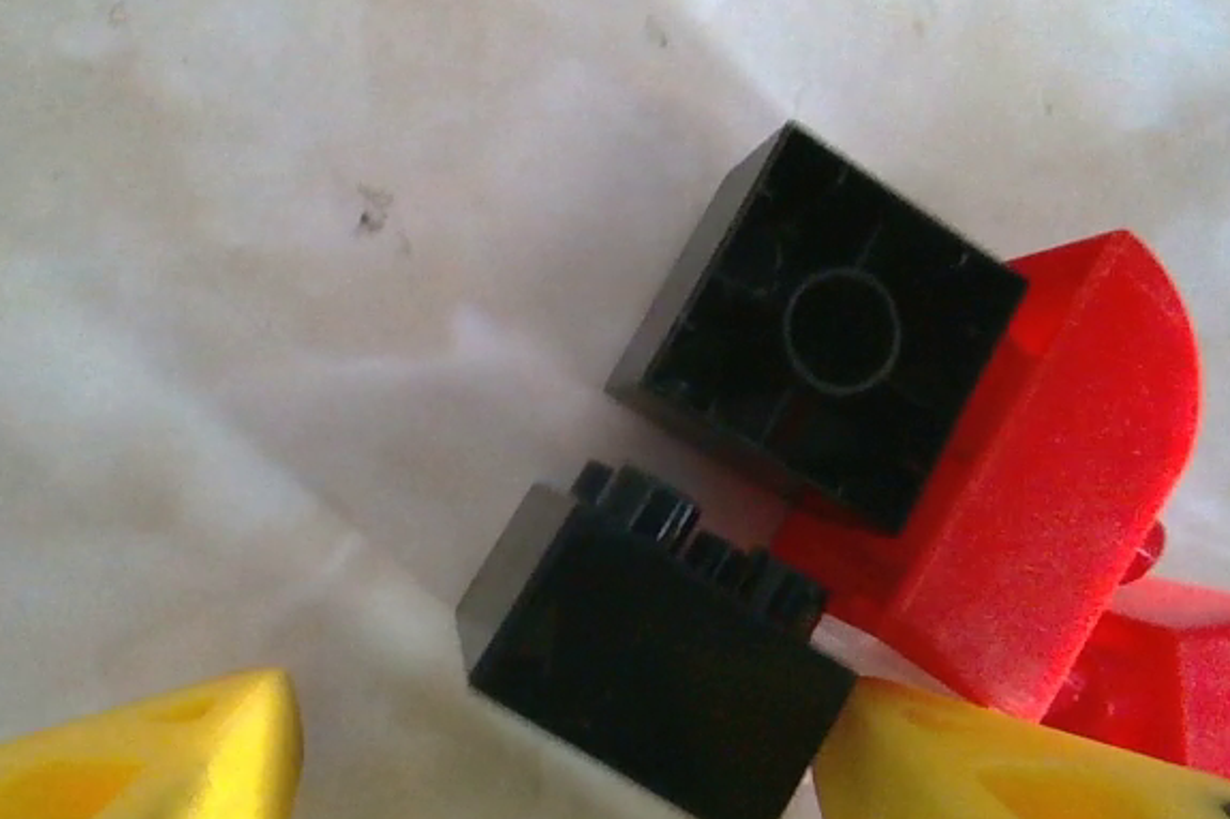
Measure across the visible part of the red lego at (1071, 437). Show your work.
Physical size ≈ 4.4 cm
Edge pixels: (890, 643), (1184, 309)
Size in the image = √((1184 - 890)² + (643 - 309)²) = 445 px
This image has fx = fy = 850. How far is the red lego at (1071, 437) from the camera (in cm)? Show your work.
Depth = focal length · physical size / size in the image = 850 · 4.4 / 445 = 8.4 cm
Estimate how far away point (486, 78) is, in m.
0.105
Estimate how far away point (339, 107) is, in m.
0.103
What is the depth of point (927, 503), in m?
0.084
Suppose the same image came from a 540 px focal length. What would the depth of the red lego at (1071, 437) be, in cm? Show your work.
Depth = focal length · physical size / size in the image = 540 · 4.4 / 445 = 5.3 cm
